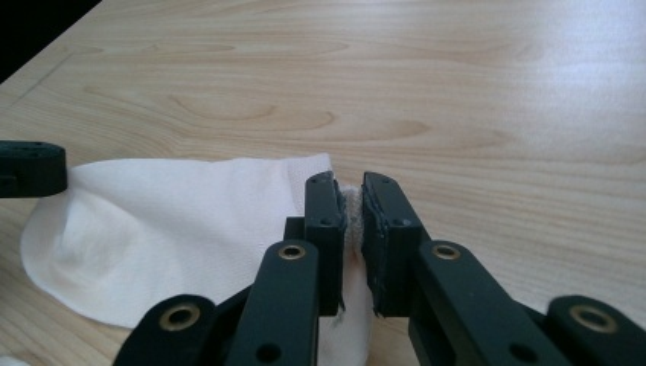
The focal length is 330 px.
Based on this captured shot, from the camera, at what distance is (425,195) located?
0.140m

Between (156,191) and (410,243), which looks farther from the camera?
(156,191)

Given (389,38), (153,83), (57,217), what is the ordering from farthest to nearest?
1. (153,83)
2. (389,38)
3. (57,217)

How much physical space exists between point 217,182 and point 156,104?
0.390ft

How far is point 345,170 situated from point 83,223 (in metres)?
0.141

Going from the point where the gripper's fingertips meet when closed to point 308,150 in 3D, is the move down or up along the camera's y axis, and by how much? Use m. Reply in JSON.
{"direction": "up", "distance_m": 0.024}

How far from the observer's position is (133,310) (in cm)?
14.0

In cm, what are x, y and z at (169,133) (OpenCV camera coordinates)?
(-10.2, -3.3, 22.0)

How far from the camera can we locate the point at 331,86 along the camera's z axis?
20.0cm

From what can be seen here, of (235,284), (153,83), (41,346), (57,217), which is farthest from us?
(153,83)

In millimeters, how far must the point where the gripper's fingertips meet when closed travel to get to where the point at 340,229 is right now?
34

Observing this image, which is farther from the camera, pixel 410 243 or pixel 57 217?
pixel 57 217

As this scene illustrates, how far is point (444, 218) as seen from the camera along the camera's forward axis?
13.2 cm

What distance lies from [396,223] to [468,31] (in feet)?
0.539

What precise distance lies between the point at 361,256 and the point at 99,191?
0.515ft

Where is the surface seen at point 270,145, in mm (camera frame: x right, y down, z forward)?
(-29, -21, 185)

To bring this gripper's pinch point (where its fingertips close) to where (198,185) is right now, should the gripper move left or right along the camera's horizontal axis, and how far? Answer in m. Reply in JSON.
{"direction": "left", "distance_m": 0.073}

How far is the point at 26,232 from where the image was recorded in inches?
7.04

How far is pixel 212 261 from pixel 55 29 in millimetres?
509

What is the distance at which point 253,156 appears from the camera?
18.4 centimetres

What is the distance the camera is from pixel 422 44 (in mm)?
197

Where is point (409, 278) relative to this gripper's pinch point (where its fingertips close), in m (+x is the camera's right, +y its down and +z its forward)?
(0.012, 0.016, -0.035)

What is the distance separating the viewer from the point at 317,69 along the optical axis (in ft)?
0.700

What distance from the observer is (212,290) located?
13.2 centimetres

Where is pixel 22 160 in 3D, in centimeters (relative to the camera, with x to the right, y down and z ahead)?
(-13.8, -1.0, 15.1)

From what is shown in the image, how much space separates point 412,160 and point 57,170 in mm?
175
